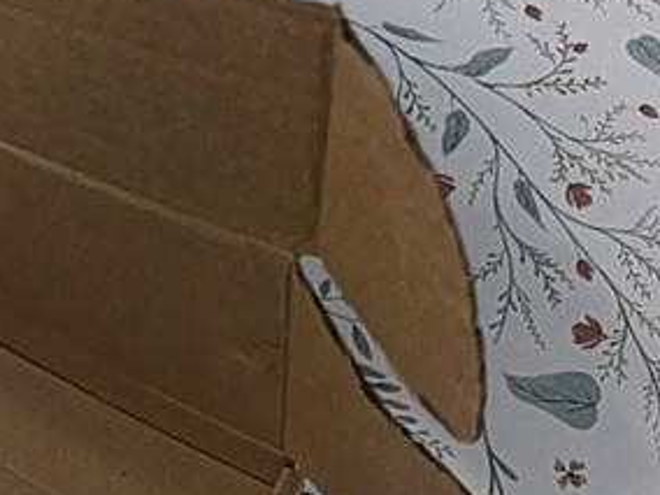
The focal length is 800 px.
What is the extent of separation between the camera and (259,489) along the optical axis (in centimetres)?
23.6

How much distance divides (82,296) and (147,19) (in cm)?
10.1

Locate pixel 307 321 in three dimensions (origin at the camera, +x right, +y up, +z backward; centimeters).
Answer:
(-0.4, -1.3, -13.8)

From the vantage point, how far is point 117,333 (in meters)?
0.191

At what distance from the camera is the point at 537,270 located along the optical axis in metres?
0.274

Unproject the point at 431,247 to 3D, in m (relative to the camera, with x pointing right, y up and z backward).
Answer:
(0.012, 0.000, -0.093)

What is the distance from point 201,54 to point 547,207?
0.698ft

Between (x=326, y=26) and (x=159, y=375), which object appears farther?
(x=159, y=375)

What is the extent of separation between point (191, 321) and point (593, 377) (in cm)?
15.0

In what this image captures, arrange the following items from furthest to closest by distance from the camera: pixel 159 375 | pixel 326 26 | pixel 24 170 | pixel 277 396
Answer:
1. pixel 159 375
2. pixel 277 396
3. pixel 24 170
4. pixel 326 26

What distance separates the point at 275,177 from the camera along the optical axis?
0.111m

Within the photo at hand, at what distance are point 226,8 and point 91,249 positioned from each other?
83 mm

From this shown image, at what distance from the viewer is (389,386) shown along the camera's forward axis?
0.843 ft

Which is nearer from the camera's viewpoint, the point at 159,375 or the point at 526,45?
the point at 159,375

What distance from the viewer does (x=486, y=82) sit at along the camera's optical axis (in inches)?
12.48

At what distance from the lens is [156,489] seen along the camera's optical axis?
0.237 m

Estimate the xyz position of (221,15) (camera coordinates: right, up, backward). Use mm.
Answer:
(-13, 27, -90)

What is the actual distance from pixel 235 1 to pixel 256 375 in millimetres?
99

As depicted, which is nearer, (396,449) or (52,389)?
(396,449)

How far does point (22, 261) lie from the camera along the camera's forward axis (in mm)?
181

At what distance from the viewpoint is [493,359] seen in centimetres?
25.9

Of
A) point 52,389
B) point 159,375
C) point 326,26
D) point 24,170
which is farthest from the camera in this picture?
point 52,389
